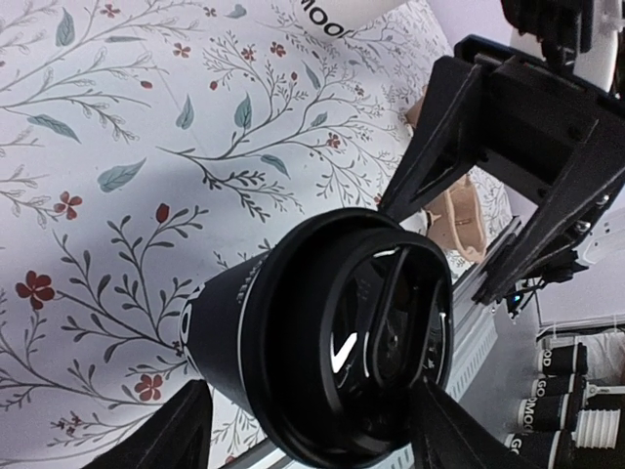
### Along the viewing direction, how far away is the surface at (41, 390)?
0.112 m

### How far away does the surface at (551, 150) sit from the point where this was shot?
0.125 m

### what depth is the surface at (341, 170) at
0.281 m

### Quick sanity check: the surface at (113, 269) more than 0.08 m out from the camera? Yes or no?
yes

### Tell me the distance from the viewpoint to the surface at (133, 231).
0.162 m

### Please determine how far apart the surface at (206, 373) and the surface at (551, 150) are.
0.185 m

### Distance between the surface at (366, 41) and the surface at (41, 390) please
0.452 m

